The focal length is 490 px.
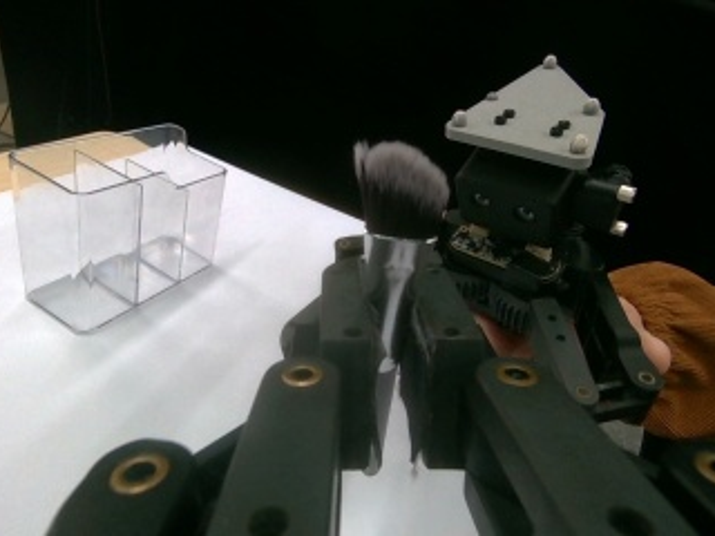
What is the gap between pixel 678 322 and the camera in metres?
0.255

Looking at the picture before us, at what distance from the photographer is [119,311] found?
0.319m

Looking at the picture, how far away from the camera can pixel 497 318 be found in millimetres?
202

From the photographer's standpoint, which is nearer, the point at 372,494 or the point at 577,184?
the point at 577,184

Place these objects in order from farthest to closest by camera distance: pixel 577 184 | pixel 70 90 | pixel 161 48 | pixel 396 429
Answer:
pixel 70 90 > pixel 161 48 > pixel 396 429 > pixel 577 184

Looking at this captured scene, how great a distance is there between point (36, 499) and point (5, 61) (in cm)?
124.8

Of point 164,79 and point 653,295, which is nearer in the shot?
point 653,295

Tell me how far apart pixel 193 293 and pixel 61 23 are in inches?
40.81

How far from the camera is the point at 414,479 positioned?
11.06 inches

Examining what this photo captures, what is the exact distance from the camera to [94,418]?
0.831 feet

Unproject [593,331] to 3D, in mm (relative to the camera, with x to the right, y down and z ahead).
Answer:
(92, 25, 193)

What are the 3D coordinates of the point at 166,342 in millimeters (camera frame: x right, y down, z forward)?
(-126, 49, 313)

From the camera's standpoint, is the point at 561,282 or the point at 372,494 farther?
the point at 372,494

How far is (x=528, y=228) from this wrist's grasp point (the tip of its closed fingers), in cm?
10.2

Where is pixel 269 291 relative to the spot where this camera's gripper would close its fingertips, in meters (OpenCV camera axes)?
(-0.076, 0.011, 0.275)

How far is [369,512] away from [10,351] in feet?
0.735

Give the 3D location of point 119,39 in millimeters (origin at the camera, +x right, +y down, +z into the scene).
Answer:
(-554, -533, 1098)

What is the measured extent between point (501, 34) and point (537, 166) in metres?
0.667

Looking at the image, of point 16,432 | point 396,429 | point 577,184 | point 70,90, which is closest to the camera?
point 577,184

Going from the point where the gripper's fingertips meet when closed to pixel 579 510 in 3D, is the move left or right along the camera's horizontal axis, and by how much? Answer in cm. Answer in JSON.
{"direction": "right", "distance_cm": 1.7}

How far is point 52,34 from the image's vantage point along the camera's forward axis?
1.057m

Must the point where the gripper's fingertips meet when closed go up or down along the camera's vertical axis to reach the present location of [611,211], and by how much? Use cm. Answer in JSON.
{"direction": "up", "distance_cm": 2.9}

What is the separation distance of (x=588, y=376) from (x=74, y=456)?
235 mm

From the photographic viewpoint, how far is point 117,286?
30.5cm

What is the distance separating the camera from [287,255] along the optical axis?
0.439 metres

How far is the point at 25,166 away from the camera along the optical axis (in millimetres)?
253

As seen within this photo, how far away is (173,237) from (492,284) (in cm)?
22.6
